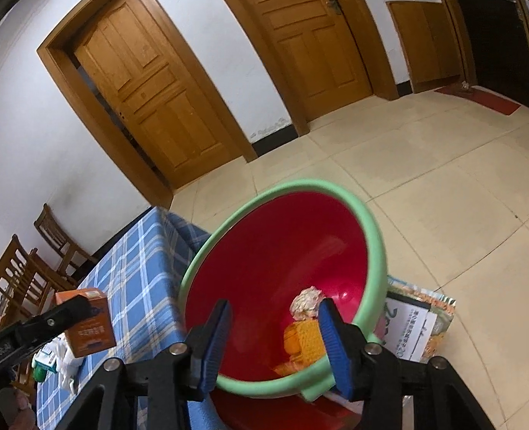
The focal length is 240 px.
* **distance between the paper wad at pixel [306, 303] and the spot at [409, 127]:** 1.4m.
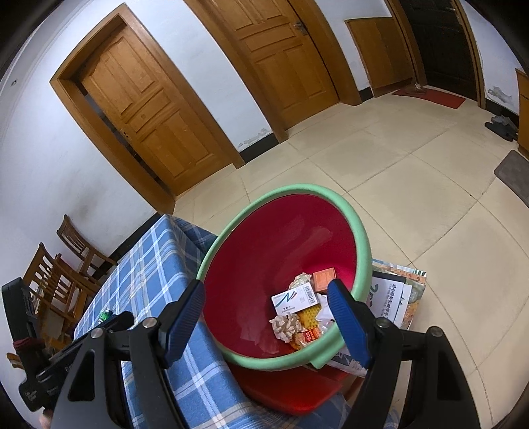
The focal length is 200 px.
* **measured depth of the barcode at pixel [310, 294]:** 0.4m.
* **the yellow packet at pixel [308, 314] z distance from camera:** 0.4m.
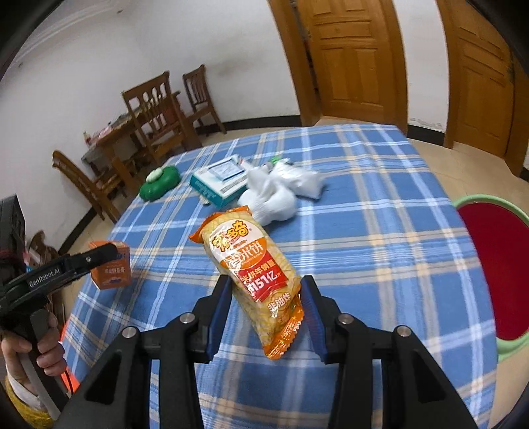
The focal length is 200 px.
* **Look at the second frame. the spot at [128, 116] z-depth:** 1.4m.
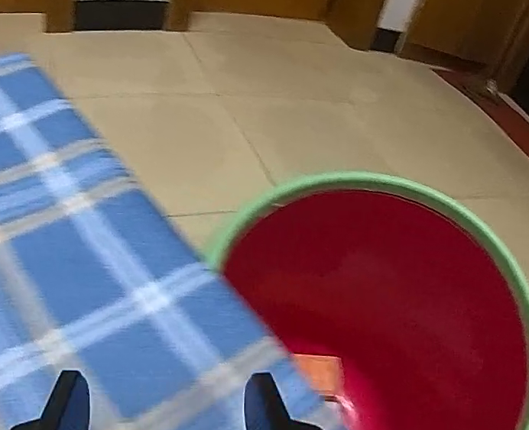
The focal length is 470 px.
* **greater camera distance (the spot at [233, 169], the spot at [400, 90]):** The spot at [400, 90].
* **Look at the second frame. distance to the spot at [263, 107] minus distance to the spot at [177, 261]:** 1.2m.
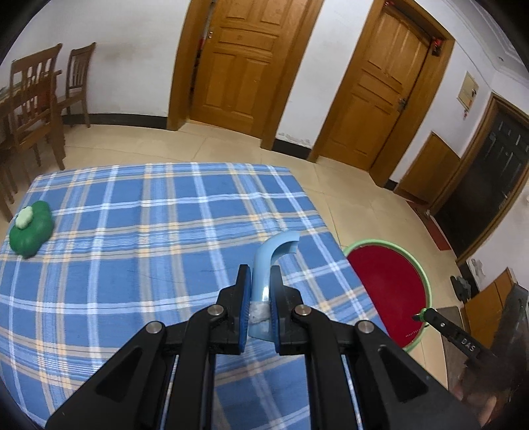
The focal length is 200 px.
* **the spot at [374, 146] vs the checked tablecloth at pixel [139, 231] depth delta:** 1.7m.
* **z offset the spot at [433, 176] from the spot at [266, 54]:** 0.5m.
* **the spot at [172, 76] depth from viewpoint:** 1.3m.
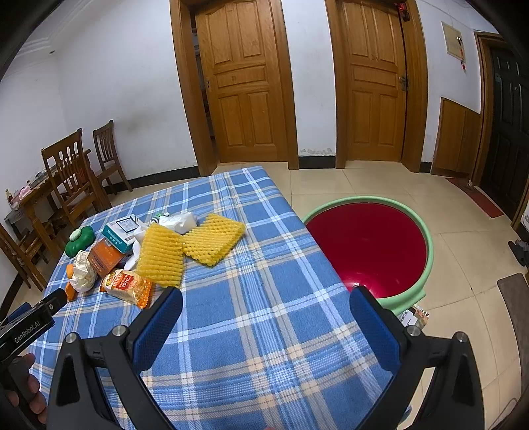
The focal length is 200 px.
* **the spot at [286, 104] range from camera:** 1.5m.
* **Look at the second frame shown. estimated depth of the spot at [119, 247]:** 1.9m.
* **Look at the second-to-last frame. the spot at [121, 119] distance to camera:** 1.5m.
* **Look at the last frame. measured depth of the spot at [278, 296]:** 0.2m.
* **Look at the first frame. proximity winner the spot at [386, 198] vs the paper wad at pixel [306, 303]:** The paper wad at pixel [306, 303].
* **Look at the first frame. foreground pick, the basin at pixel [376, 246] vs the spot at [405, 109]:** The basin at pixel [376, 246].
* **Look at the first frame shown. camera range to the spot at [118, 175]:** 1.7m.
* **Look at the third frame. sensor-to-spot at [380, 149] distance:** 0.3m.
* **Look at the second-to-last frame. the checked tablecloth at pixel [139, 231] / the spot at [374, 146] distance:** 2.4m.
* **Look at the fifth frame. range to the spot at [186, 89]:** 1.5m.
